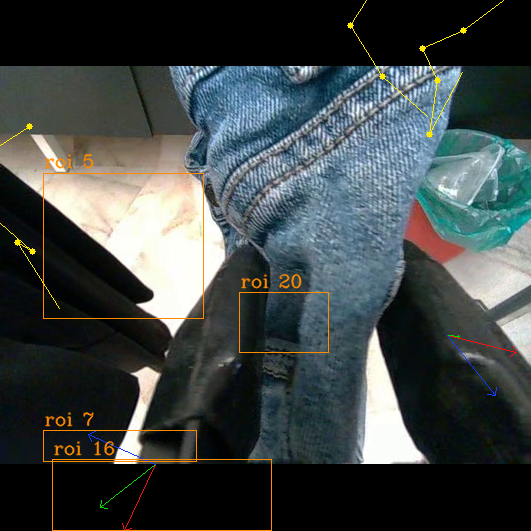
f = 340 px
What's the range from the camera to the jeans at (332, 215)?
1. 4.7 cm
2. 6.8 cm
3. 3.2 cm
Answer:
2.
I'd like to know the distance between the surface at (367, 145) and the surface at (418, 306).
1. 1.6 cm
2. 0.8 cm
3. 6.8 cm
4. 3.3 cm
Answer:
4.
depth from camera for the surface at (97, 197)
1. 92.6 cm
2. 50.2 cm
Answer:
1.
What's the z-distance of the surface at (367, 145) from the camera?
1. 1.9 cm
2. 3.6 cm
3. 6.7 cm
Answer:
3.
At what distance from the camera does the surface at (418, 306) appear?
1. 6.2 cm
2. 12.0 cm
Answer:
1.
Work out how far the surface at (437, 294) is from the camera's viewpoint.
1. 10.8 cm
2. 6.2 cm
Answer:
2.
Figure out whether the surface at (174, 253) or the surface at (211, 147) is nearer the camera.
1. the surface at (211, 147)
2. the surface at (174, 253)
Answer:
1.
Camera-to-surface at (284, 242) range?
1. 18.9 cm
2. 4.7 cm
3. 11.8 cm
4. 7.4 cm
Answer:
4.
